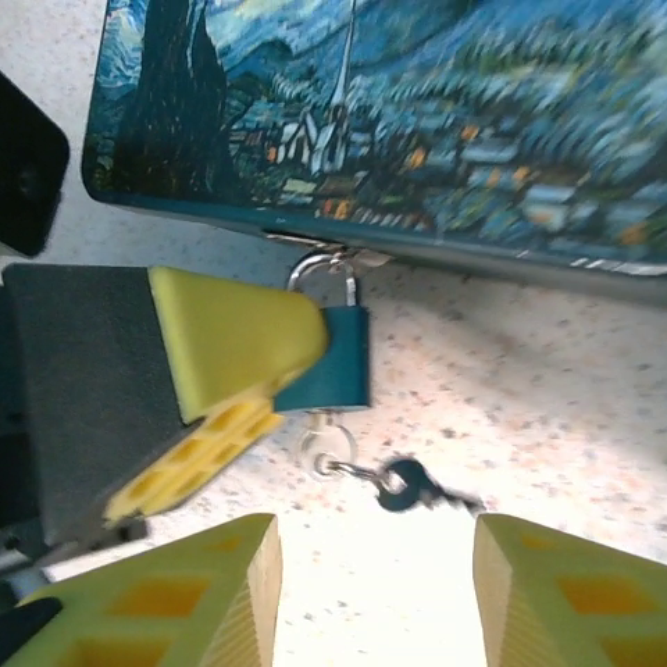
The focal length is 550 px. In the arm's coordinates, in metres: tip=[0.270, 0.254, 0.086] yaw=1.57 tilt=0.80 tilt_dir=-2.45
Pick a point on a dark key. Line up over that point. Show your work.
Dark key: pixel (412, 487)
Where the gripper would land: (522, 486)
Gap right in the image ≈ -0.037 m
Gap up in the image ≈ -0.003 m
Image right, in the arm's axes = (cos(yaw), sin(yaw)) = (cos(1.57), sin(1.57)) = (0.001, 1.000)
Image up, in the arm's axes = (-sin(yaw), cos(yaw)) = (-1.000, 0.001)
Move = gap right × image right + gap up × image up = -0.037 × (0.001, 1.000) + (-0.003) × (-1.000, 0.001) = (0.003, -0.037) m
Target = tip + move = (0.270, 0.254) + (0.003, -0.037) = (0.273, 0.217) m
Distance to move = √(0.003² + (-0.037)²) = 0.037 m
Already lined up (within 0.02 m)? 0.037 ≥ 0.02, so no
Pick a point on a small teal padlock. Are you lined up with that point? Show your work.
Small teal padlock: pixel (352, 359)
Where the gripper would land: (522, 486)
Gap right in the image ≈ -0.023 m
Gap up in the image ≈ 0.035 m
Image right, in the arm's axes = (cos(yaw), sin(yaw)) = (cos(1.57), sin(1.57)) = (0.001, 1.000)
Image up, in the arm's axes = (-sin(yaw), cos(yaw)) = (-1.000, 0.001)
Move = gap right × image right + gap up × image up = -0.023 × (0.001, 1.000) + 0.035 × (-1.000, 0.001) = (-0.035, -0.023) m
Target = tip + move = (0.270, 0.254) + (-0.035, -0.023) = (0.235, 0.231) m
Distance to move = √((-0.035)² + (-0.023)²) = 0.042 m
Lined up (within 0.02 m)? 0.042 ≥ 0.02, so no
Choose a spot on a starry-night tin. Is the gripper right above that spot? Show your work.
Starry-night tin: pixel (478, 125)
Where the gripper would land: (522, 486)
Gap right in the image ≈ 0.022 m (measured in the arm's xy plane; from this camera angle, the point appears left of the landing spot)
Gap up in the image ≈ 0.068 m
Image right, in the arm's axes = (cos(yaw), sin(yaw)) = (cos(1.57), sin(1.57)) = (0.001, 1.000)
Image up, in the arm's axes = (-sin(yaw), cos(yaw)) = (-1.000, 0.001)
Move = gap right × image right + gap up × image up = 0.022 × (0.001, 1.000) + 0.068 × (-1.000, 0.001) = (-0.068, 0.022) m
Target = tip + move = (0.270, 0.254) + (-0.068, 0.022) = (0.202, 0.276) m
Distance to move = √((-0.068)² + 0.022²) = 0.071 m
Lined up (within 0.02 m)? 0.071 ≥ 0.02, so no
